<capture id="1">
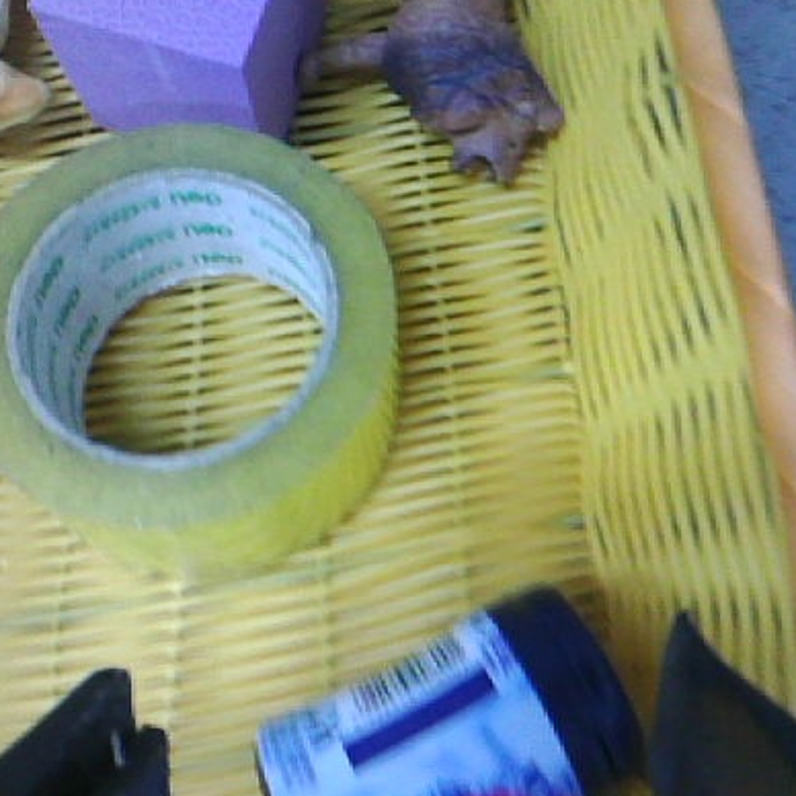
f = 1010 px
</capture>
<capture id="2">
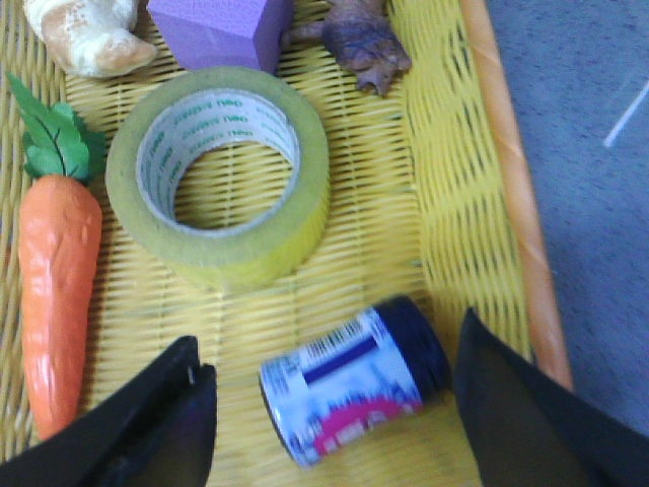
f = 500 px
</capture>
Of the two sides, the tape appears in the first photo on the left.
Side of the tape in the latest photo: left.
